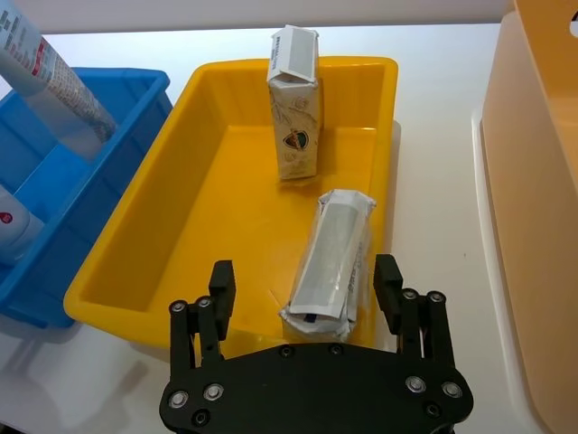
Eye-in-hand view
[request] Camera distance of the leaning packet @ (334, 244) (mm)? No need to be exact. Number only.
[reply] 159
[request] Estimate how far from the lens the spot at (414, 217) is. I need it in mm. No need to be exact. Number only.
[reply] 286
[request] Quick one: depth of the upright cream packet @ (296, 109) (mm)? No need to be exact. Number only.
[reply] 253
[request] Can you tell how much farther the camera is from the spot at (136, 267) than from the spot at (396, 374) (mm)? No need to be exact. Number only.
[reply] 155
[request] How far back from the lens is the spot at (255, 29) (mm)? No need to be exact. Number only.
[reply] 474
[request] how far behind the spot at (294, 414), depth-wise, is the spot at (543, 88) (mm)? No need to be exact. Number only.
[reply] 76
